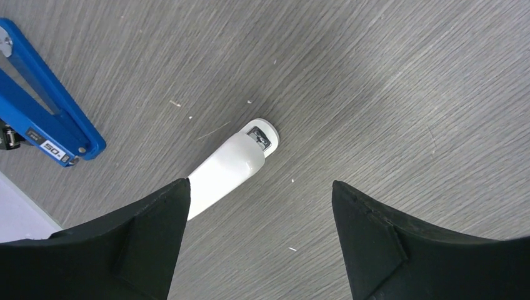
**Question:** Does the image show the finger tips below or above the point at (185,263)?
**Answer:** above

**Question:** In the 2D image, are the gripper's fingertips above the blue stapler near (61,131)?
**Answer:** no

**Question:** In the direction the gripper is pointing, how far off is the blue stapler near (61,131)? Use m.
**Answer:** 0.087

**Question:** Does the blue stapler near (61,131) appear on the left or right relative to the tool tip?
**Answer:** left

